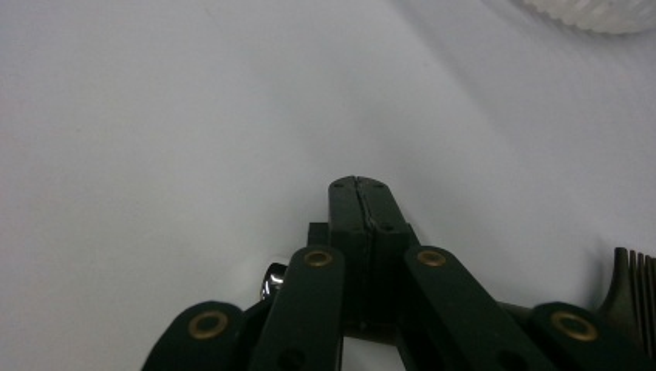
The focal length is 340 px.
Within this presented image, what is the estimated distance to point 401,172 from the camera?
124 millimetres

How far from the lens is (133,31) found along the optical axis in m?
0.135

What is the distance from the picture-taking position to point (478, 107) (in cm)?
13.3

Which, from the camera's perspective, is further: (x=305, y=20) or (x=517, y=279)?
(x=305, y=20)

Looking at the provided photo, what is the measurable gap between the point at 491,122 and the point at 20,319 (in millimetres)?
176

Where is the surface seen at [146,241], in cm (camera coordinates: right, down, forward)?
(-6.2, 1.9, 11.4)

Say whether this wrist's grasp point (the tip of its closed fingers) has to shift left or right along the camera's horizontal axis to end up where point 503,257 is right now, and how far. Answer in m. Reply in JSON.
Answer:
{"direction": "right", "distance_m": 0.053}

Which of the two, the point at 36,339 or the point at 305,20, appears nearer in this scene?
the point at 36,339

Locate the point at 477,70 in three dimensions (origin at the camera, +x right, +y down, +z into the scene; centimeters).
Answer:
(6.2, -4.7, 13.7)

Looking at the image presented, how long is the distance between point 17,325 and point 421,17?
184mm

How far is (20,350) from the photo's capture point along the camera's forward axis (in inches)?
4.08

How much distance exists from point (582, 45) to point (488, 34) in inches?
1.62

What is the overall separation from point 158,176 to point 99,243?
0.095 feet

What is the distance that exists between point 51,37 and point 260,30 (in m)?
0.082

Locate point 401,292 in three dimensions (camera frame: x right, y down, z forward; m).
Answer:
(0.015, 0.021, 0.066)

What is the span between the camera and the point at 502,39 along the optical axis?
5.59 inches

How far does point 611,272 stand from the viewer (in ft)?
0.389

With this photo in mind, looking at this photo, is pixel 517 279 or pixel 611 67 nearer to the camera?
pixel 517 279

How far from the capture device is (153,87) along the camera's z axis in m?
0.129

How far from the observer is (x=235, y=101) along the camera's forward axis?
0.129 metres

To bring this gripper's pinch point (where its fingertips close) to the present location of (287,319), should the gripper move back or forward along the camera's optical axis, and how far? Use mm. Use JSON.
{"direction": "back", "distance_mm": 62}

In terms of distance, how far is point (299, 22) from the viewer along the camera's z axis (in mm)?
139

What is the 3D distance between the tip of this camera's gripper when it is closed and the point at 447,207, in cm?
3.6

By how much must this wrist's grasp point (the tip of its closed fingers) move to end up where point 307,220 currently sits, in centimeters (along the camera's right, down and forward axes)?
(-1.6, 0.6, 0.6)

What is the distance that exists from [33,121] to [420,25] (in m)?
0.155
